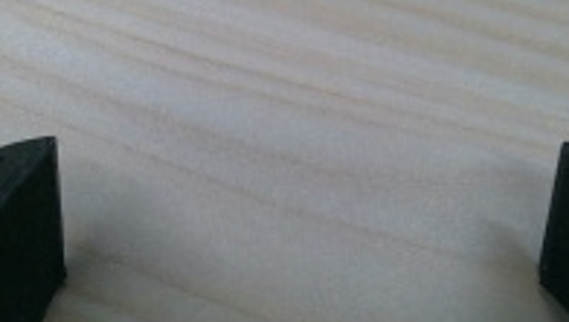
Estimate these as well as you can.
What is the distance between the camera and the spot at pixel (259, 207)? Roughly is fine. Tell me briefly.
Answer:
110 mm from the camera.
What is the distance between the camera and the spot at pixel (465, 140)? Roughly is fine. Tell me briefly.
Answer:
118 mm from the camera.
What is the distance between the camera and the spot at pixel (224, 230)? Roughly is fine. Tell me briefly.
Answer:
108 mm from the camera.
What is the distance between the camera and the spot at pixel (471, 82)? Roughly is fine. Tell me briefly.
Answer:
124 mm from the camera.
What is the distance between the camera and the spot at pixel (346, 268)? Roughly is fine. Tell me briefly.
Answer:
106 mm from the camera.
What is the distance between the camera and the spot at pixel (251, 85)? Roughly is fine. Tell me briefly.
Answer:
120 mm from the camera.
If I'm looking through this camera, how far away is the spot at pixel (271, 126)? Roughly is fine. Tell me briefly.
Answer:
Maybe 117 mm.
